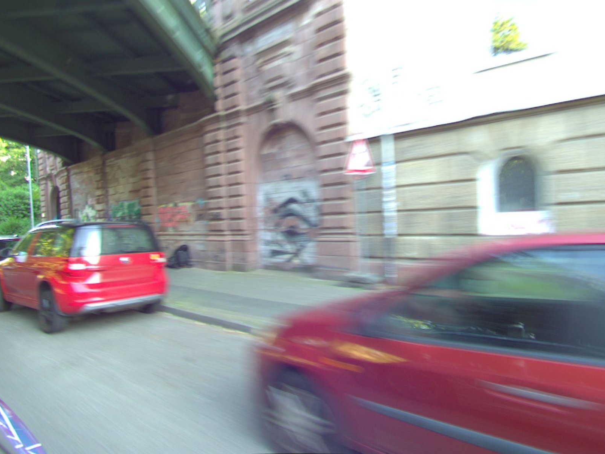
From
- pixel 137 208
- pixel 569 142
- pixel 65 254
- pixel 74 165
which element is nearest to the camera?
pixel 65 254

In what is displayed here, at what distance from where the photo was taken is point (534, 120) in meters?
5.98

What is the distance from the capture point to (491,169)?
657 cm

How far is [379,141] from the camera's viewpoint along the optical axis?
7.62 meters

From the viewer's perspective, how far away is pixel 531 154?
6.23 m

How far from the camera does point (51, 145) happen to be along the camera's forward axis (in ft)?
59.5

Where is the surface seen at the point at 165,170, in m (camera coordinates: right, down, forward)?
(-4.65, -1.88, 12.80)

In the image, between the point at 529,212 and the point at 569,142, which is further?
the point at 529,212

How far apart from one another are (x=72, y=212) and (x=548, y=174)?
65.9 feet

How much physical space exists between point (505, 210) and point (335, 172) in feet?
11.0

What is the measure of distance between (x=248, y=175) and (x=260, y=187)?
0.44 meters

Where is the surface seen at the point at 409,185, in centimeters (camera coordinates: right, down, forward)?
(208, -77, 729)

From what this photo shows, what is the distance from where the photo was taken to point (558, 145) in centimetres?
579

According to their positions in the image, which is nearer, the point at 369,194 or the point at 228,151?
the point at 369,194

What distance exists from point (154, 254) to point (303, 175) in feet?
14.2

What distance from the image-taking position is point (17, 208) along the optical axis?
98.6 ft

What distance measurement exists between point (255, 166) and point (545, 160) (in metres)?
6.69

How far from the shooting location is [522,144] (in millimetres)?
6115

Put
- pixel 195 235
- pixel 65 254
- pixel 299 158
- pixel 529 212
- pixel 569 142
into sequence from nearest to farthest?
pixel 65 254 < pixel 569 142 < pixel 529 212 < pixel 299 158 < pixel 195 235

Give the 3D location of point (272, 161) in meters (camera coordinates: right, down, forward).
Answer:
(-0.81, -1.71, 10.11)

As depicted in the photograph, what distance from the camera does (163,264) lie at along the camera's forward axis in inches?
254

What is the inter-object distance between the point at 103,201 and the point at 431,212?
1419 cm

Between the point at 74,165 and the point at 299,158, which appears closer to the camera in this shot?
the point at 299,158
